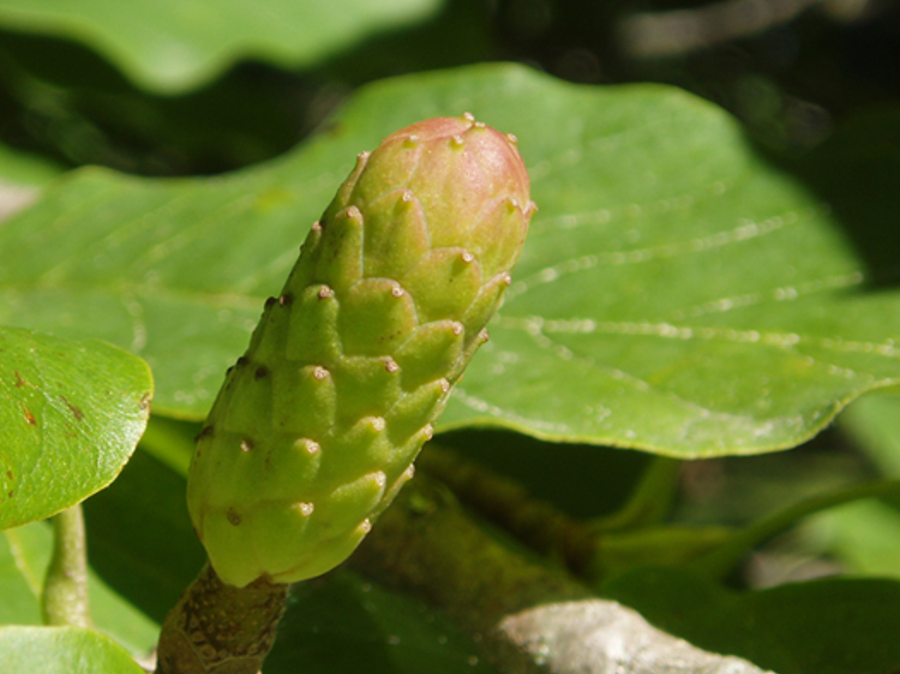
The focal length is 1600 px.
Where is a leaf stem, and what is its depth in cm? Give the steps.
Location: (67, 573)
Endpoints: (66, 625), (69, 508)
Apparent size = sqrt((69 - 66)^2 + (625 - 508)^2) = 117 px
True size: about 1.6 cm
Distance = focal length * true size / apparent size = 1600 * 1.6 / 117 = 21.9 cm
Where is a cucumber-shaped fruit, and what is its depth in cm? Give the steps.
Location: (359, 352)
Endpoints: (228, 582), (486, 126)
Apparent size = sqrt((486 - 228)^2 + (582 - 126)^2) = 524 px
True size: about 6.3 cm
Distance = focal length * true size / apparent size = 1600 * 6.3 / 524 = 19.2 cm
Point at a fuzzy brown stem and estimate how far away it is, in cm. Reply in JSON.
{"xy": [215, 655], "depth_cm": 21.0}
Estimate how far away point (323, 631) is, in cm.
26.5
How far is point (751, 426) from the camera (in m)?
0.253
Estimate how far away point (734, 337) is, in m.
0.283
